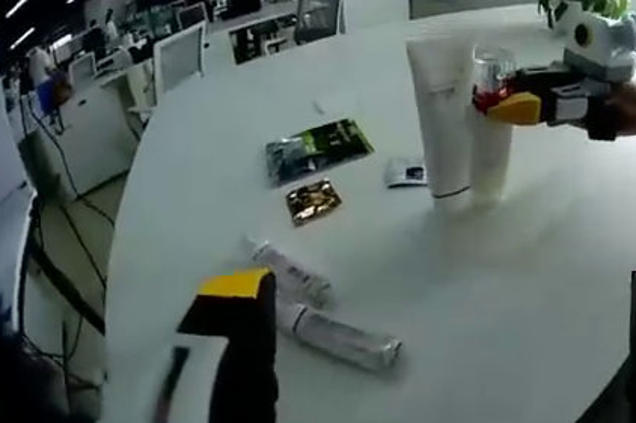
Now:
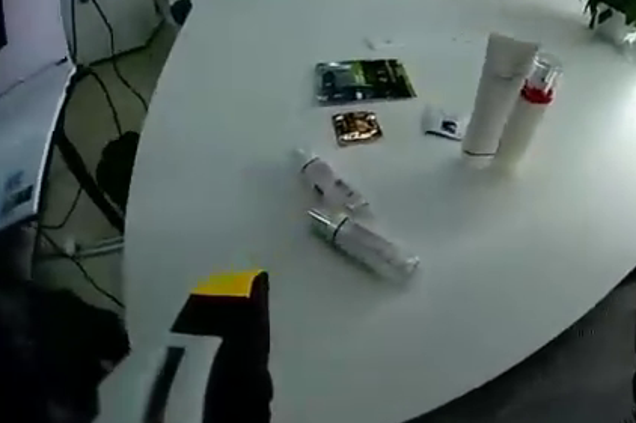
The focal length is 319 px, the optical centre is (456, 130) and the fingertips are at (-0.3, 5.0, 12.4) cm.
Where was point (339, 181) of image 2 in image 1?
[293, 267]
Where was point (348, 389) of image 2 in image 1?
out of view
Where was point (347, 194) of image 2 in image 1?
[303, 280]
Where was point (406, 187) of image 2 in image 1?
[374, 256]
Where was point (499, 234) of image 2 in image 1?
[492, 281]
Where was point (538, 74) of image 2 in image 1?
[486, 74]
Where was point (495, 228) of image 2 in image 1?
[485, 275]
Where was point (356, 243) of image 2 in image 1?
[321, 336]
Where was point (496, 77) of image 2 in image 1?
[432, 92]
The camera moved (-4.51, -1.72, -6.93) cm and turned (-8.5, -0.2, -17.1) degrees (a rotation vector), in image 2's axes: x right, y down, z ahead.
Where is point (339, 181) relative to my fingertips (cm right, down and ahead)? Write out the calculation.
Match in image 1: (293, 267)
Lens distortion: too large to triangulate
Depth by eye ≈ 32.1 cm
Right of the camera ≈ -12.4 cm
Down from the camera ≈ 5.4 cm
Offset = (right, down, depth) - fingertips = (-12.4, 5.4, 32.1) - (-0.3, 5.0, 12.4) = (-12.1, 0.4, 19.7) cm
Is that point where the fingertips would close? no
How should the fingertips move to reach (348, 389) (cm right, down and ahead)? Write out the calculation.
Match in image 1: out of view, so can't triangulate
Depth by eye ≈ 19.0 cm
Right of the camera ≈ -9.1 cm
Down from the camera ≈ 21.8 cm
Offset = (right, down, depth) - fingertips = (-9.1, 21.8, 19.0) - (-0.3, 5.0, 12.4) = (-8.8, 16.8, 6.6) cm
Is that point where the fingertips would close? no
